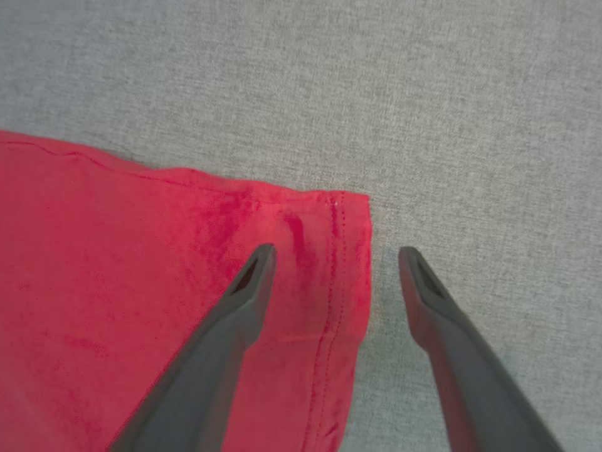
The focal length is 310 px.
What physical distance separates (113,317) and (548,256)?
0.648 ft

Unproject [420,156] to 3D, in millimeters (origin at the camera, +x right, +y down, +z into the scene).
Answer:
(54, -32, 136)

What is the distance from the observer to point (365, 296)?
131 millimetres

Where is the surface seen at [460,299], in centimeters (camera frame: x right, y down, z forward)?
(7.1, 3.3, 13.2)

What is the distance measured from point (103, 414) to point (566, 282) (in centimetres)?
21.6

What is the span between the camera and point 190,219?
139 mm

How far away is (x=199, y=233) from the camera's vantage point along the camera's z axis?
13.8 centimetres

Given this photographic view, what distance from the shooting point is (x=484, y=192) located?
0.13 metres

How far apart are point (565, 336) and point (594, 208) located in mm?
61

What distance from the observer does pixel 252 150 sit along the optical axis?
140 millimetres

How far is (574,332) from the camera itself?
0.13 metres

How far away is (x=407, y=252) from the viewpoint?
0.320ft

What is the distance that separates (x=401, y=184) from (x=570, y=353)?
0.361ft

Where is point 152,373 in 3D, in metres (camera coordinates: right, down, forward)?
(-0.065, 0.065, 0.139)

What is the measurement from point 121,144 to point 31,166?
0.04 m

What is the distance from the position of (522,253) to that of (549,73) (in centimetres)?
8.8

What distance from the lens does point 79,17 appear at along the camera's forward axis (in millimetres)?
149

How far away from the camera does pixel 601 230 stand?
0.13 meters
